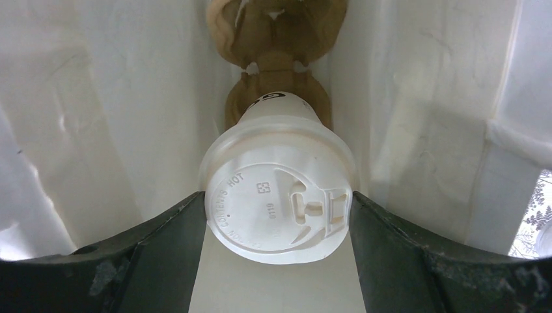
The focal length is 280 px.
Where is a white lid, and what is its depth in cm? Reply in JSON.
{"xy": [278, 178], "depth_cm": 13.3}
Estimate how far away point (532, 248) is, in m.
0.357
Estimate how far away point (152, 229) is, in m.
0.091
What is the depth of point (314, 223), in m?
0.141
